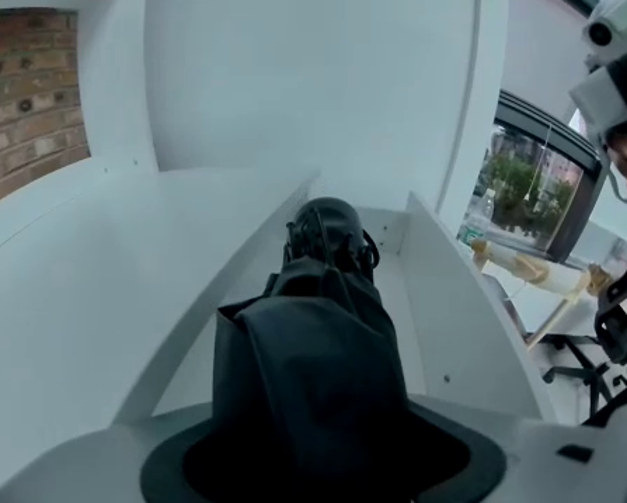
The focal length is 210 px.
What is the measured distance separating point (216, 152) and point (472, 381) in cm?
86.8

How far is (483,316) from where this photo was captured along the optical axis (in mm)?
116

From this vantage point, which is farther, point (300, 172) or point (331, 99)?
point (331, 99)

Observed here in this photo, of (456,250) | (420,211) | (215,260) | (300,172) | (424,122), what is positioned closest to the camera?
(215,260)

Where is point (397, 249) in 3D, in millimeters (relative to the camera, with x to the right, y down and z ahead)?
(155, -7, 376)

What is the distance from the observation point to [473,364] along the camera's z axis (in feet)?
0.366

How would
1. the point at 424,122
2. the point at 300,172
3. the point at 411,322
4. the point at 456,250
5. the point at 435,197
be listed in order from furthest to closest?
the point at 435,197
the point at 424,122
the point at 300,172
the point at 411,322
the point at 456,250

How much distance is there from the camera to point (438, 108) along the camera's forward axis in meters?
0.546

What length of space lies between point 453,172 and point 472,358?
67.1cm

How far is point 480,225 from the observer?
2.302ft

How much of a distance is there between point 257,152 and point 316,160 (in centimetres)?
19.8

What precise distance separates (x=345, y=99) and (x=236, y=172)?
449 mm

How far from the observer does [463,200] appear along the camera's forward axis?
0.620 m

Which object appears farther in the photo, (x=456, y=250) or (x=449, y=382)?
(x=456, y=250)

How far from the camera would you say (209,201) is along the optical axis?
0.223m

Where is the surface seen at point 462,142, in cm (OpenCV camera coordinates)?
(44.9, -35.6, 55.5)

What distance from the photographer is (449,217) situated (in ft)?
2.144

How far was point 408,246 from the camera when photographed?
32.5 cm

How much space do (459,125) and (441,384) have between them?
0.742 meters

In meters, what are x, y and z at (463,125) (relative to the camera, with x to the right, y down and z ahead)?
(0.448, -0.407, 0.538)

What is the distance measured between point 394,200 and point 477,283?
0.612 meters

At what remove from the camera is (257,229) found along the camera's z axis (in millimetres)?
158

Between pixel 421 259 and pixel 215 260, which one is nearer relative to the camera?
pixel 215 260
